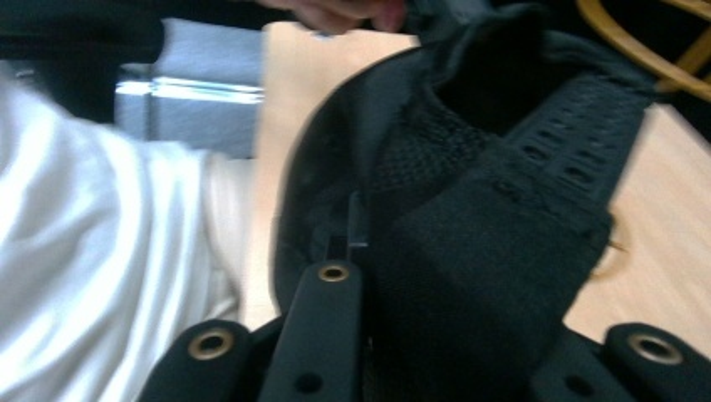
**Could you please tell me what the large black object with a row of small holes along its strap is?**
A black cap

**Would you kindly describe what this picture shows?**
A black cap with an adjustable strap is held over a light wooden surface, with white fabric on the left, part of a hand at the top and gripper fingers at the bottom.

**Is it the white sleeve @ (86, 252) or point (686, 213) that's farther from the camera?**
Point (686, 213)

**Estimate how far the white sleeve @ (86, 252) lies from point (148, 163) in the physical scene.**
11.5 cm

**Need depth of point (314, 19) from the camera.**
21.0 cm

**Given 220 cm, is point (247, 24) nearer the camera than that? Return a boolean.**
True

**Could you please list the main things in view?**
Black cap, white cloth, hand, light wooden surface, gold curved object, gripper

